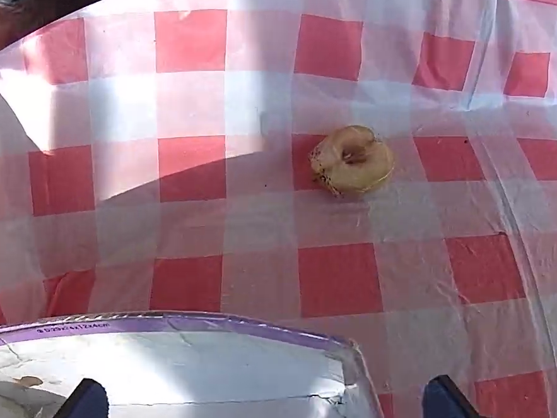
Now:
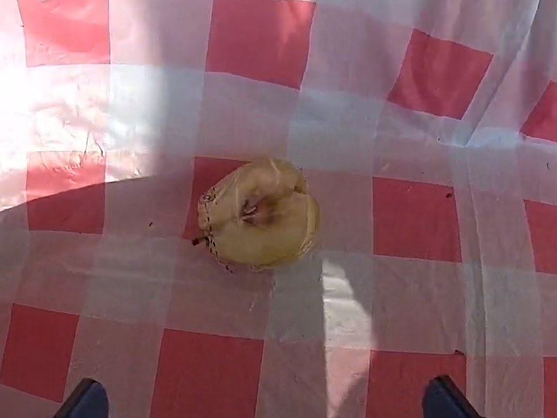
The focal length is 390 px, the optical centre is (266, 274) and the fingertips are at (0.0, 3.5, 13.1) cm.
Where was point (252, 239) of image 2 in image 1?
[355, 172]
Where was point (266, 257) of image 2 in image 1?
[368, 182]
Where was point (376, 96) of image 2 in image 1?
[405, 82]
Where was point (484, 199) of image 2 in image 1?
[490, 141]
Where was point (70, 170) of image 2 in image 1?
[196, 150]
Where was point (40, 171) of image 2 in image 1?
[170, 152]
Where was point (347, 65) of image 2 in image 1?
[385, 62]
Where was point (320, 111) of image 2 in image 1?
[371, 96]
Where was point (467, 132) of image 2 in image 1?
[468, 99]
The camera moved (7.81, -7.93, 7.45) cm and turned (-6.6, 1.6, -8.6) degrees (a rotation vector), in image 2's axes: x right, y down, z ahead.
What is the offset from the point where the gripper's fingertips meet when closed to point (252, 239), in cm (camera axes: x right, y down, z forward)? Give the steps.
In image 1: (355, 172)
Lens distortion: small
With the camera's turn undone = (355, 172) rotated by (6.6, -1.6, 8.6) degrees = (365, 138)
Shift in x = 365 - 252 = 113 px
Pixels from centre = 365 - 266 = 99 px
Depth = (focal length · move right - pixels from centre · move ahead) / shift = (390 · 7.81 - 99 · 7.45) / 113 = (3045.9 - 737.55) / 113 = 2308.35 / 113 = 20.4 cm
Right of the camera = (x - centre x) · depth / focal length = (252 - 266) · 20.4 / 390 = -0.7 cm
Down from the camera = (y - centre y) · depth / focal length = (239 - 274) · 20.4 / 390 = -1.8 cm
Offset = (right, down, depth) - fingertips = (-0.7, -1.8, 20.4) - (0.0, 3.5, 13.1) = (-0.7, -5.3, 7.3) cm
Is that point where the fingertips would close? no
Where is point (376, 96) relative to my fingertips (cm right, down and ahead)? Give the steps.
In image 1: (405, 82)
Lens distortion: too large to triangulate
Depth ≈ 21.4 cm
Right of the camera ≈ 6.7 cm
Down from the camera ≈ -10.8 cm
Offset = (right, down, depth) - fingertips = (6.7, -10.8, 21.4) - (0.0, 3.5, 13.1) = (6.7, -14.3, 8.3) cm
Is that point where the fingertips would close? no
